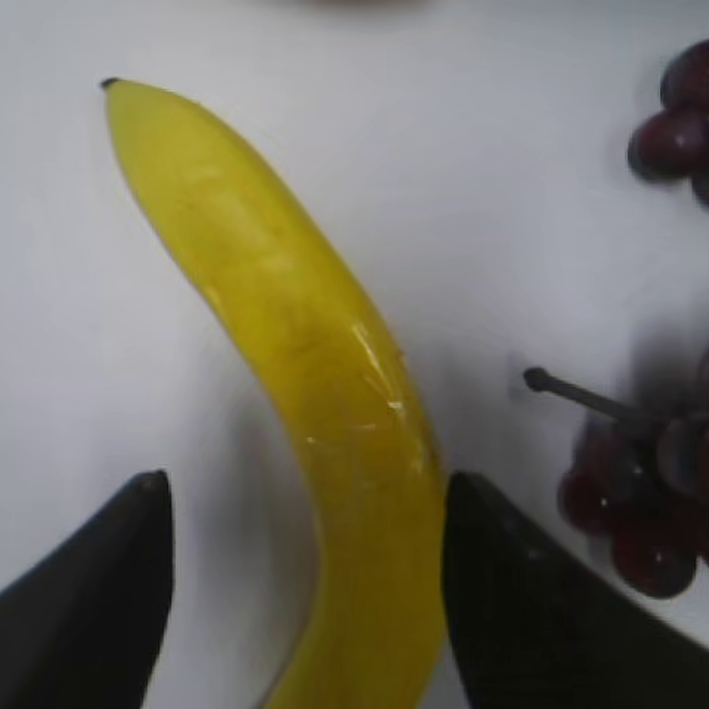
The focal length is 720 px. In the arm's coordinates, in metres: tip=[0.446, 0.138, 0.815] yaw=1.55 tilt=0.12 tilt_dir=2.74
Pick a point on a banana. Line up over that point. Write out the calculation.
Banana: at (293, 340)
Going straight down, the gripper lands at: (304, 485)
Offset right in the image ≈ -0.003 m
Offset up in the image ≈ 0.027 m
Image right, in the arm's axes = (cos(yaw), sin(yaw)) = (cos(1.55), sin(1.55)) = (0.021, 1.000)
Image up, in the arm's axes = (-sin(yaw), cos(yaw)) = (-1.000, 0.021)
Move = offset right × image right + offset up × image up = -0.003 × (0.021, 1.000) + 0.027 × (-1.000, 0.021) = (-0.027, -0.002) m
New position = tip + move = (0.446, 0.138) + (-0.027, -0.002) = (0.419, 0.136) m
Length of the move = √((-0.027)² + (-0.002)²) = 0.027 m
Lined up already (within 0.02 m)? 0.027 ≥ 0.02, so no
